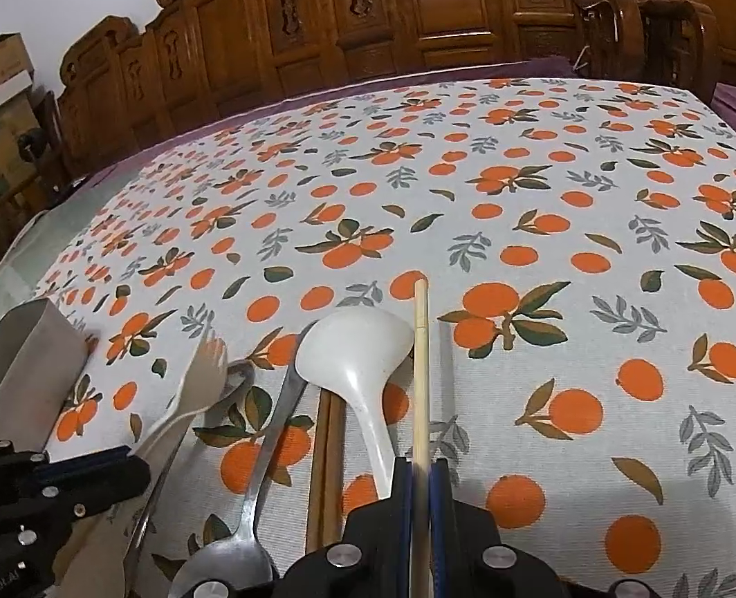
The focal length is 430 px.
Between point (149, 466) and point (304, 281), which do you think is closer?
point (149, 466)

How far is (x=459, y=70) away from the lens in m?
0.969

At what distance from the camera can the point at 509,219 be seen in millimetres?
249

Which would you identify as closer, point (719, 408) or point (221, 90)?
point (719, 408)

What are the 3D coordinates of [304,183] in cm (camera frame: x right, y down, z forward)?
(-5.7, -10.2, 36.3)

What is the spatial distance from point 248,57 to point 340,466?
1.394 m

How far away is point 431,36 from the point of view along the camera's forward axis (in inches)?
39.44

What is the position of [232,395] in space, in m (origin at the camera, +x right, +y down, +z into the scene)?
(-0.069, 0.046, 0.204)

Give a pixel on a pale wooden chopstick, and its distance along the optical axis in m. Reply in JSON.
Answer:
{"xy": [420, 371], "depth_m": 0.146}

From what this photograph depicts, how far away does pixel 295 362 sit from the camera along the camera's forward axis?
195 millimetres

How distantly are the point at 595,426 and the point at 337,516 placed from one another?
104 millimetres

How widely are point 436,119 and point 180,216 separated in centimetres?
27.8

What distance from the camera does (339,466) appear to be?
158 mm

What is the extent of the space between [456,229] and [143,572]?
0.250 meters

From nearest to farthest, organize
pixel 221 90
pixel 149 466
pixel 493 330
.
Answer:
pixel 149 466
pixel 493 330
pixel 221 90

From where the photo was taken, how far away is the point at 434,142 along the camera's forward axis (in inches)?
14.40

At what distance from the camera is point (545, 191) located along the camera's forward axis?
264mm

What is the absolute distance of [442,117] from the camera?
16.26 inches
